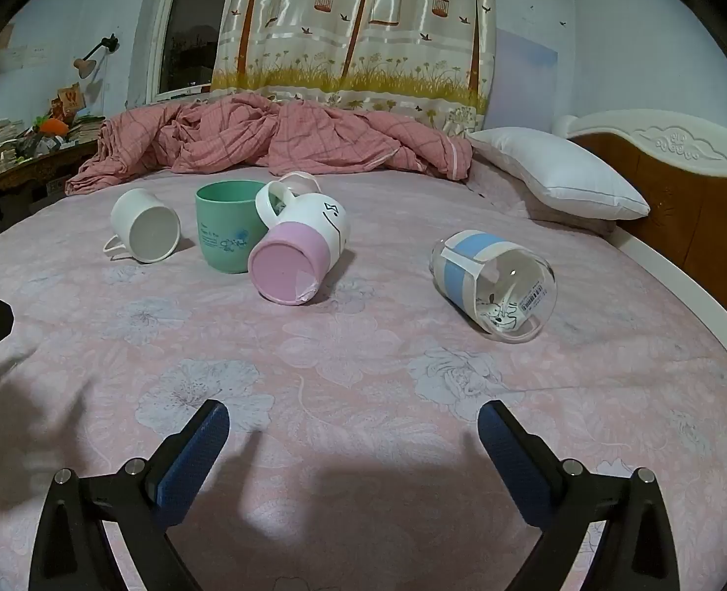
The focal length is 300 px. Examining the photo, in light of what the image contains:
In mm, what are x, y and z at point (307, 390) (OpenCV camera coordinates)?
(-32, 54, 165)

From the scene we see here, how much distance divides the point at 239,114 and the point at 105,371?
3.333ft

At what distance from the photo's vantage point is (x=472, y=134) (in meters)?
1.024

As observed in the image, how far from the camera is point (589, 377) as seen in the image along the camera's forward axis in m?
0.194

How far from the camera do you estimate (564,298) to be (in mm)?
325

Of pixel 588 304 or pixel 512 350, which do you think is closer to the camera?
pixel 512 350

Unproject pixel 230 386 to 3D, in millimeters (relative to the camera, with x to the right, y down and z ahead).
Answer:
(-77, 52, 158)

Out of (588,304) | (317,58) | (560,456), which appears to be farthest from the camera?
(317,58)

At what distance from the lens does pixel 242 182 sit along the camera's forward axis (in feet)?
1.062

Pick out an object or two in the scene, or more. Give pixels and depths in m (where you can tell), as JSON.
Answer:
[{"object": "white mug", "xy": [145, 226], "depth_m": 0.274}, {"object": "blue band", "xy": [456, 282]}, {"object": "green cup", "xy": [227, 226], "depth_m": 0.271}, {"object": "pink-and-white mug", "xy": [300, 247], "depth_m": 0.224}]

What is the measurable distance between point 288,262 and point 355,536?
0.631 feet

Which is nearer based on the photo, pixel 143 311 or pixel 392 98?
pixel 143 311

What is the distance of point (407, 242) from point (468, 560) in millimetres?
376

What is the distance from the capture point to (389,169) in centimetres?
101.4

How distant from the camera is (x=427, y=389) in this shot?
17.3 centimetres

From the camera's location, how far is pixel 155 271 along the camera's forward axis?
0.899 feet

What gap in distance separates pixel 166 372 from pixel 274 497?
0.361 ft

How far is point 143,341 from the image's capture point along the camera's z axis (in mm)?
179
